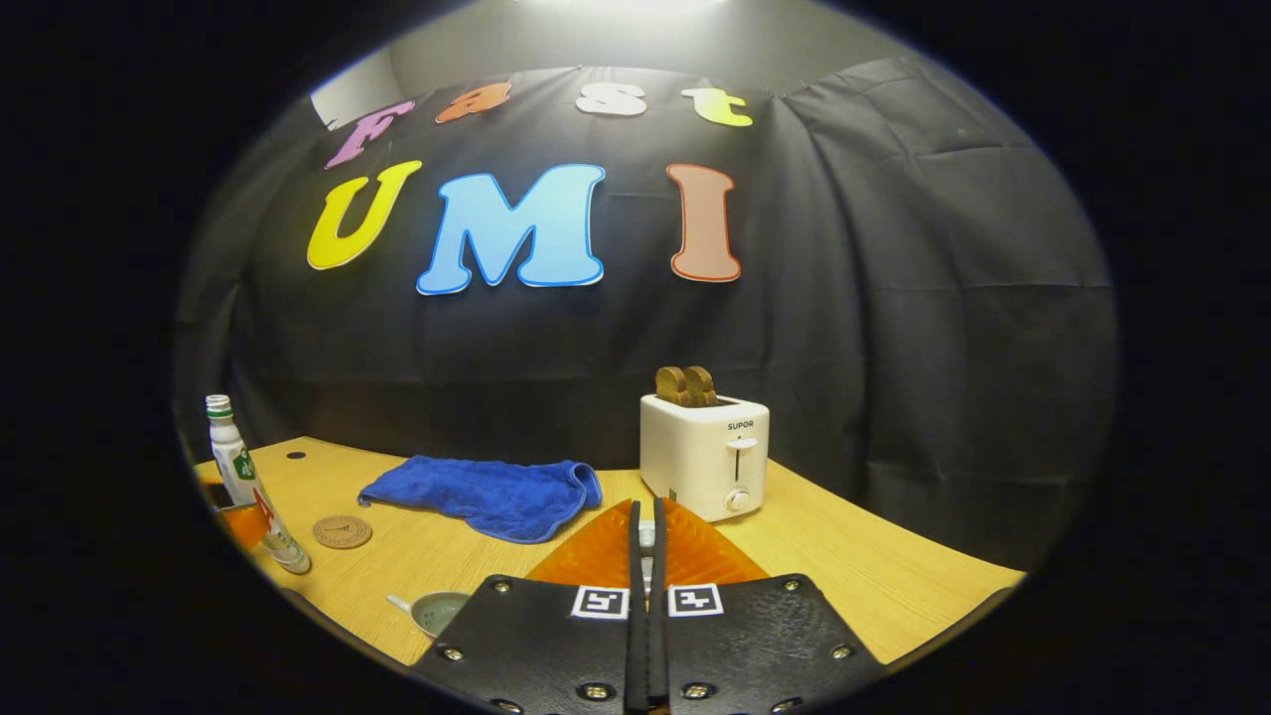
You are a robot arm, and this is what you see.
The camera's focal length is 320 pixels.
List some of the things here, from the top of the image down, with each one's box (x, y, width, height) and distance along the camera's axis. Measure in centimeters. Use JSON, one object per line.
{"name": "blue letter M", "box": [417, 165, 188, 130], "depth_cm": 54.0}
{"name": "white toaster", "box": [639, 394, 131, 128], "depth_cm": 34.2}
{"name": "blue towel", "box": [357, 456, 245, 88], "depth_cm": 37.5}

